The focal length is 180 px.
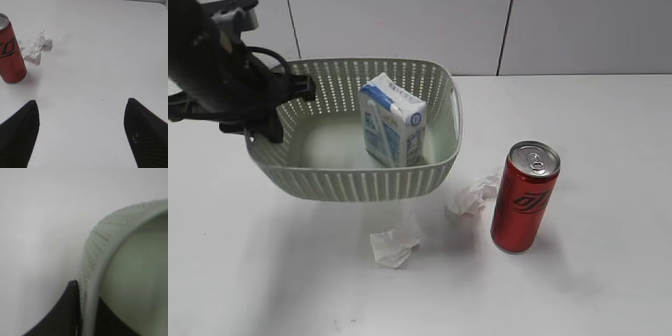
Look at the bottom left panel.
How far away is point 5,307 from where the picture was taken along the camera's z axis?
235 millimetres

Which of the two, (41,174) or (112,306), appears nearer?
(112,306)

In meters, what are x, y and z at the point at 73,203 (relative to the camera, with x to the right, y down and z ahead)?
(-0.015, -0.069, 0.254)

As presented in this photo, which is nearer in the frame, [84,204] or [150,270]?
[150,270]

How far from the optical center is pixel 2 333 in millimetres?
234

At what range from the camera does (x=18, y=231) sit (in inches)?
9.43

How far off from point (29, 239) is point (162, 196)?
8.26 inches

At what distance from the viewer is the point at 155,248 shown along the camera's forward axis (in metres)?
0.192

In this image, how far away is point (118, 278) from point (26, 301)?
0.131 meters

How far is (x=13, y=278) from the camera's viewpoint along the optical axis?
9.36 inches

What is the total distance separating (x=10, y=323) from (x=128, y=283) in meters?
0.163

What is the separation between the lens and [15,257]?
238 mm

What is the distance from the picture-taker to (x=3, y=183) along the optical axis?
0.236m

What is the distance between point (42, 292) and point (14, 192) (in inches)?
5.56

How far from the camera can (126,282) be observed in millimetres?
189

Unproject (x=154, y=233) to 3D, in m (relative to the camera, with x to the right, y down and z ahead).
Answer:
(0.074, -0.019, 0.192)

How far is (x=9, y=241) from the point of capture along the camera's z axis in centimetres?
23.7

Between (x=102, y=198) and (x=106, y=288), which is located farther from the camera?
(x=102, y=198)

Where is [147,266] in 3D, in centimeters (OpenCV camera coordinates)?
(6.7, 1.5, 19.2)

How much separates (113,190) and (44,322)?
0.234 meters
